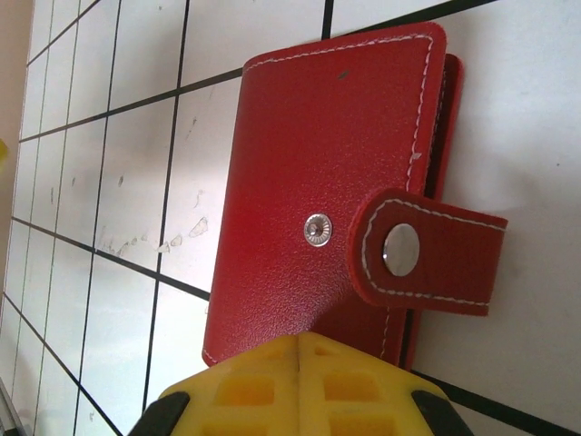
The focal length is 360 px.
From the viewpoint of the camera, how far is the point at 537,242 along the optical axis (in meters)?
0.079

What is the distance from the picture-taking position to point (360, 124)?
0.294 ft

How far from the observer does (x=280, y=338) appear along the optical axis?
86 millimetres

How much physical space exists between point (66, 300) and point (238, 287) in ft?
0.821

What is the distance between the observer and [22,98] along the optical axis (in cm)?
47.9

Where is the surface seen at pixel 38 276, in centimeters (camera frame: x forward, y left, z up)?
(36.0, 25.5, -5.5)

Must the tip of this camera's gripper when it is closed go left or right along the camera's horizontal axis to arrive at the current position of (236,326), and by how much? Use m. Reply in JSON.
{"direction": "left", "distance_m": 0.019}

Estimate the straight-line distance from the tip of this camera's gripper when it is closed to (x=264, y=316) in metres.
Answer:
0.018

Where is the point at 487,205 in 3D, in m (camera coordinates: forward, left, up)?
(0.086, -0.048, 0.004)

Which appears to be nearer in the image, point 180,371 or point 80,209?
point 180,371

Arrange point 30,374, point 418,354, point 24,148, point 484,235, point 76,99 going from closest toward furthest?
point 484,235 → point 418,354 → point 76,99 → point 30,374 → point 24,148

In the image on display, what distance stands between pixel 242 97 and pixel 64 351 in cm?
28.4

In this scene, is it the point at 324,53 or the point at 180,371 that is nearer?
the point at 324,53

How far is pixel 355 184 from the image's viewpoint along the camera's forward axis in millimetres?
89

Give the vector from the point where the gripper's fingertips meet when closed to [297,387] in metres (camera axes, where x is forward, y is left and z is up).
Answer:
(-0.028, 0.001, 0.004)

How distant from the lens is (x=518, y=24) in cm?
8.4

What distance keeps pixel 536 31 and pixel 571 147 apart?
0.029 metres

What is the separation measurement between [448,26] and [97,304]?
10.21 inches

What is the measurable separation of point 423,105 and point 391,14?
4.5cm

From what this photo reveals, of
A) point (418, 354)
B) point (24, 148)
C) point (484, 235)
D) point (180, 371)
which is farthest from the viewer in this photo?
point (24, 148)

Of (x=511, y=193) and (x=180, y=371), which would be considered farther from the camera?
(x=180, y=371)

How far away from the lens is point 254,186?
0.368 ft

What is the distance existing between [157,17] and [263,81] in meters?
0.150

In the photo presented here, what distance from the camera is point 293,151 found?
0.336ft

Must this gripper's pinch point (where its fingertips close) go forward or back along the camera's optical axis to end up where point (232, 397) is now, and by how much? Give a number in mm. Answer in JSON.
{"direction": "back", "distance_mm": 22}

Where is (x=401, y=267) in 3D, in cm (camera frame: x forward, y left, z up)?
(6.7, -2.1, -0.9)

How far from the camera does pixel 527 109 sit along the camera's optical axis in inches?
3.21
